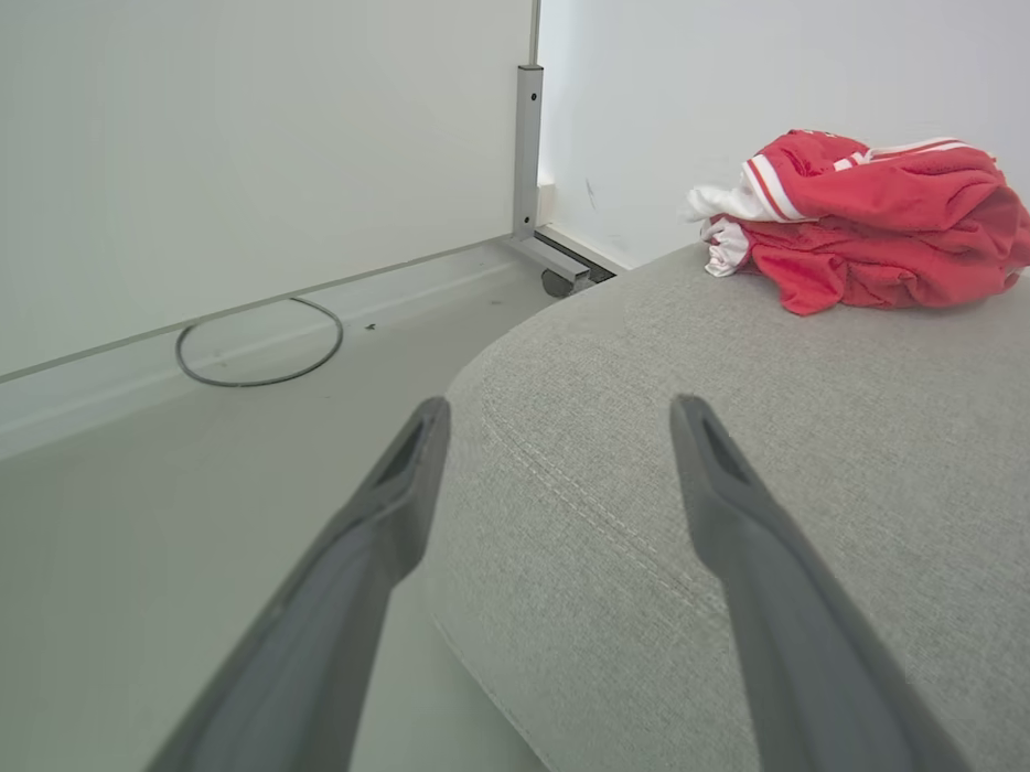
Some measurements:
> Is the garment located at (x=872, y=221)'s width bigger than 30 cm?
no
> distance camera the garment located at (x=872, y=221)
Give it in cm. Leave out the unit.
33.0
